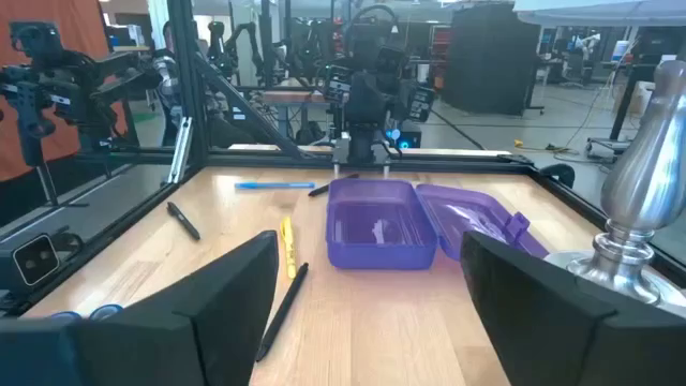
What distance is there between pixel 229,295 and pixel 394,56, in meters? A rough figure will do. Digits only.
0.55
How far does the camera sit from pixel 640,60, in meters? A rough figure will do. Digits only.
3.43
From the camera's viewpoint, is pixel 394,56 closer in than pixel 657,147? Reply YES or NO.
NO
